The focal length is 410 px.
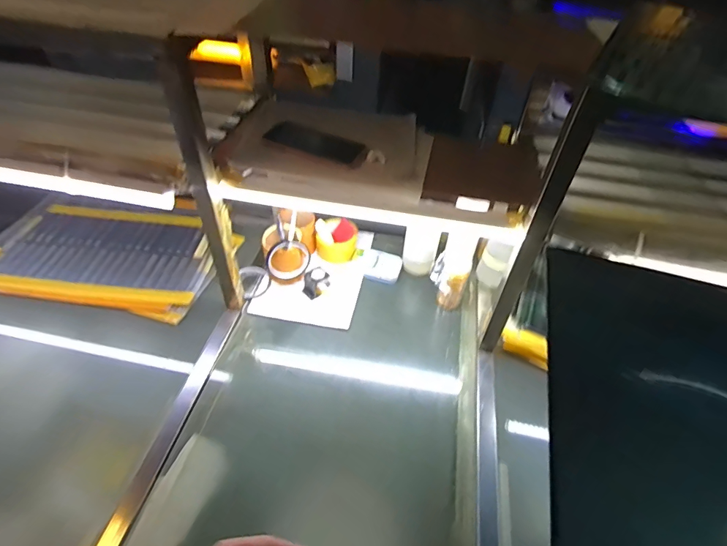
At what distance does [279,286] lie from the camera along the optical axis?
0.902m

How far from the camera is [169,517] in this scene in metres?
0.590

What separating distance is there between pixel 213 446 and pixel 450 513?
38.2 cm

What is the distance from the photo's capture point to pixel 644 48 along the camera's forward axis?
64.03 inches

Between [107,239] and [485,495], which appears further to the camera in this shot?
[107,239]

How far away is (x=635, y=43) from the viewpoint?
162.8cm

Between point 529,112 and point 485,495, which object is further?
point 529,112

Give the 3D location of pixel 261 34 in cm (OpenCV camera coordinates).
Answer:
(-17.7, -41.4, 71.6)

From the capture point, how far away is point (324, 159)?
711 mm

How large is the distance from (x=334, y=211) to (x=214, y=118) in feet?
1.045

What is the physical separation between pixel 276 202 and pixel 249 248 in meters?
0.385

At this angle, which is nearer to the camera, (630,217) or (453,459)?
(630,217)

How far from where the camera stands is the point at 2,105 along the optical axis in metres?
0.970

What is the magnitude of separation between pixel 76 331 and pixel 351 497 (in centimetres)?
131.0

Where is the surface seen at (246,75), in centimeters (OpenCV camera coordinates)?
(-22.5, -38.0, 79.3)

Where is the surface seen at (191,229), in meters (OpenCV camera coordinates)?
(-0.428, -0.108, 1.022)

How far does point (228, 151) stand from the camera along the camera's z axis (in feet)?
2.271

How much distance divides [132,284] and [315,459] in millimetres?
573

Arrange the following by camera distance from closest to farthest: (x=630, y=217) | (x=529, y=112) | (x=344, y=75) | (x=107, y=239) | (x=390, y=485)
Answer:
(x=630, y=217) < (x=390, y=485) < (x=529, y=112) < (x=107, y=239) < (x=344, y=75)

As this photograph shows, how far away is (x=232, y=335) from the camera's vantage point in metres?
0.831

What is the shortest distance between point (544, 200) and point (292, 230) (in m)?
0.513

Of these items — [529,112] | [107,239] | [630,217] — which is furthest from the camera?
[107,239]

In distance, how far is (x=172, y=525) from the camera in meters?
0.585
